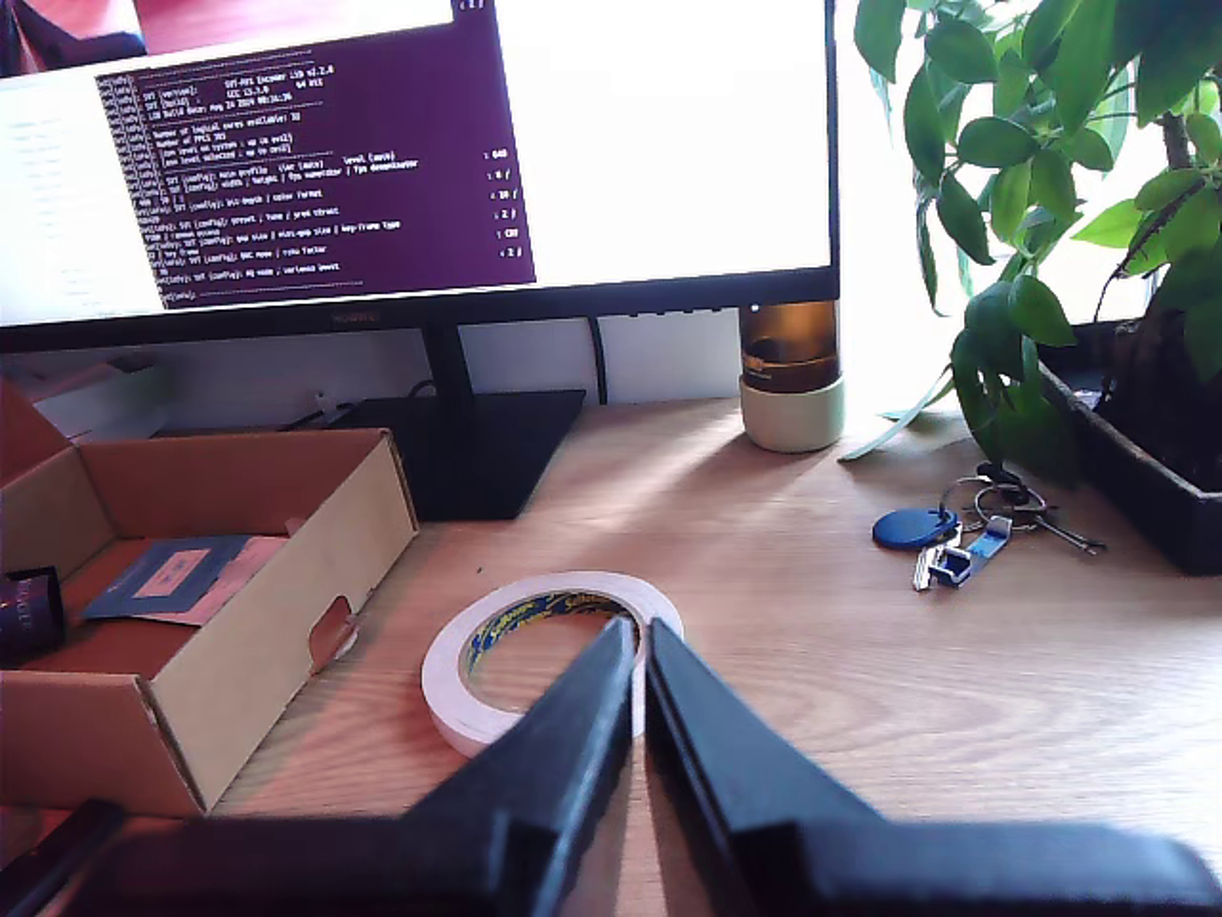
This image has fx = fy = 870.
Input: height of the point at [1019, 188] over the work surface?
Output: It's 15 cm up.
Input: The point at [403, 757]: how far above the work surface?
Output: Its height is 0 cm.
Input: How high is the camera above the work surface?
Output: It's 25 cm up.
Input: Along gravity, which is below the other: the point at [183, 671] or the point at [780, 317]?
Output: The point at [183, 671] is lower.
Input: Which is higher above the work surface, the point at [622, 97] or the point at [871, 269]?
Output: The point at [622, 97] is higher.
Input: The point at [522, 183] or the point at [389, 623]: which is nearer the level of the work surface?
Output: It's the point at [389, 623].
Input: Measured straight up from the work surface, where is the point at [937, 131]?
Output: It's 18 cm up.
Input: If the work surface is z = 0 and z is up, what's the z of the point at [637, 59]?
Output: Its height is 23 cm.
